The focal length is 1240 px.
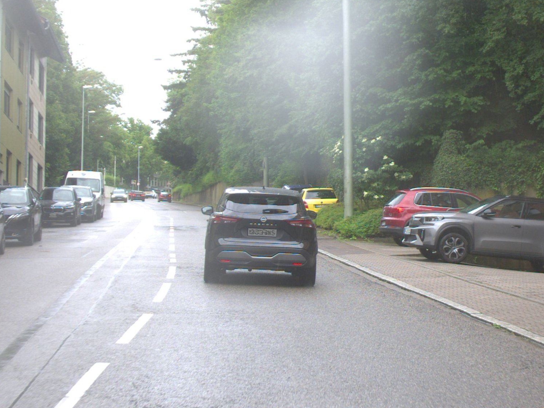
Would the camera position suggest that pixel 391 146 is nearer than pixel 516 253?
No

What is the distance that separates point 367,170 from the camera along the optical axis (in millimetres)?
39391

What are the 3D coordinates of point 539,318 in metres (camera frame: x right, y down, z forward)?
(3.26, 1.39, 15.17)

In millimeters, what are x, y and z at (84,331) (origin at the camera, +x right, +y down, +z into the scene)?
(-1972, 1325, 13028)

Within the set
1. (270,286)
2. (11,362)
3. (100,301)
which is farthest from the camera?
(270,286)

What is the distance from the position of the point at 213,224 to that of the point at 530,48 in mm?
20417

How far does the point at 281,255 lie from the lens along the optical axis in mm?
19144

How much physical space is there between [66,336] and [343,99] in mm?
28385

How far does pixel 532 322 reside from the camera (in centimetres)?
1472

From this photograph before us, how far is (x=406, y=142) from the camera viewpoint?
127 ft

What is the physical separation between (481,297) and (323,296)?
2.31 metres

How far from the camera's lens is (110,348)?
11664 millimetres

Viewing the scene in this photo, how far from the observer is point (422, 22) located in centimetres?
3791

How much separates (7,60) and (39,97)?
32.5ft

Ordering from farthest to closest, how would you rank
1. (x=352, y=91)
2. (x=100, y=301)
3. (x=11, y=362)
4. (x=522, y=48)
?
(x=352, y=91)
(x=522, y=48)
(x=100, y=301)
(x=11, y=362)

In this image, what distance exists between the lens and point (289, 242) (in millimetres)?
19161

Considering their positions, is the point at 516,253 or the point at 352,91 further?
the point at 352,91

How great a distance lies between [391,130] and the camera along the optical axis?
39.0m

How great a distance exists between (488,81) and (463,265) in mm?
14184

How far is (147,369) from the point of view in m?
10.4

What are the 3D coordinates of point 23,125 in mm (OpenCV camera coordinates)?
(-10901, -3428, 54374)

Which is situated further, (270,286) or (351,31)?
(351,31)

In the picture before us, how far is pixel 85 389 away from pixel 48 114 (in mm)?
55627
